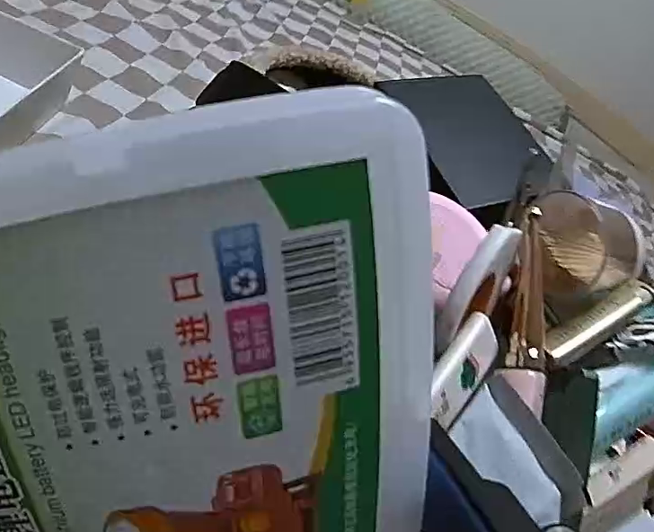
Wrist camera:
Operator: What depth would a depth sensor at the camera report for the spot at (333, 473)? A rough figure will do.
Robot: The spot at (333, 473) sits 3 inches from the camera.
Operator: What depth would a depth sensor at the camera report for the spot at (147, 58)? A rough figure will do.
Robot: The spot at (147, 58) sits 19 inches from the camera.
Operator: What depth would a depth sensor at the camera report for the spot at (618, 13)? A rough figure will do.
Robot: The spot at (618, 13) sits 40 inches from the camera.
Operator: What depth would a depth sensor at the camera report for the spot at (589, 217)? A rough figure will do.
Robot: The spot at (589, 217) sits 10 inches from the camera.
Operator: What depth would a depth sensor at the camera report for the spot at (393, 266)? A rough figure will do.
Robot: The spot at (393, 266) sits 3 inches from the camera.
Operator: What depth would a depth sensor at the camera report for the spot at (325, 324)? A rough figure will do.
Robot: The spot at (325, 324) sits 3 inches from the camera.
Operator: Taking depth into account, what's the distance between the spot at (333, 473) and the spot at (325, 324)? A rough figure will do.
Robot: Going straight from the spot at (333, 473) to the spot at (325, 324) covers 1 inch.
Operator: How long would a straight line from the spot at (589, 217) to the spot at (96, 137) be? A rough figure will do.
Robot: Going straight from the spot at (589, 217) to the spot at (96, 137) covers 10 inches.
